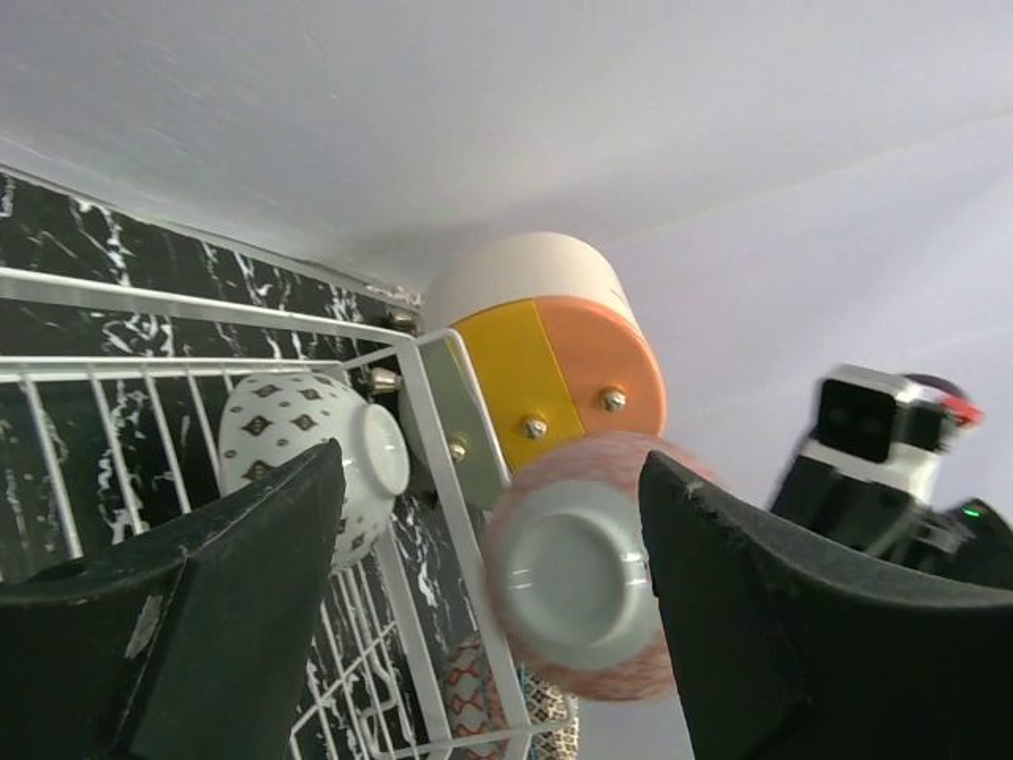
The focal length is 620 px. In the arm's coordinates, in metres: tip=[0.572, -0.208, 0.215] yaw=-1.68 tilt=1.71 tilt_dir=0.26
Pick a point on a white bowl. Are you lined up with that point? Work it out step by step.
White bowl: pixel (279, 415)
Going straight down, the gripper lands: left of the image
Gap right in the image ≈ 0.020 m
Gap up in the image ≈ 0.125 m
Image right, in the arm's axes = (cos(yaw), sin(yaw)) = (cos(-1.68), sin(-1.68)) = (-0.109, -0.994)
Image up, in the arm's axes = (-sin(yaw), cos(yaw)) = (0.994, -0.109)
Move = gap right × image right + gap up × image up = 0.020 × (-0.109, -0.994) + 0.125 × (0.994, -0.109) = (0.122, -0.034) m
New position = tip + move = (0.572, -0.208) + (0.122, -0.034) = (0.694, -0.242) m
Length of the move = √(0.122² + (-0.034)²) = 0.127 m
Lined up (within 0.02 m)? 0.127 ≥ 0.02, so no
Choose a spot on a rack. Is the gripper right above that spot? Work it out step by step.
Rack: pixel (382, 729)
Going straight down, the gripper lands: left of the image
Gap right in the image ≈ 0.260 m
Gap up in the image ≈ 0.134 m
Image right, in the arm's axes = (cos(yaw), sin(yaw)) = (cos(-1.68), sin(-1.68)) = (-0.109, -0.994)
Image up, in the arm's axes = (-sin(yaw), cos(yaw)) = (0.994, -0.109)
Move = gap right × image right + gap up × image up = 0.260 × (-0.109, -0.994) + 0.134 × (0.994, -0.109) = (0.105, -0.273) m
New position = tip + move = (0.572, -0.208) + (0.105, -0.273) = (0.677, -0.481) m
Length of the move = √(0.105² + (-0.273)²) = 0.292 m
Lined up (within 0.02 m)? 0.292 ≥ 0.02, so no
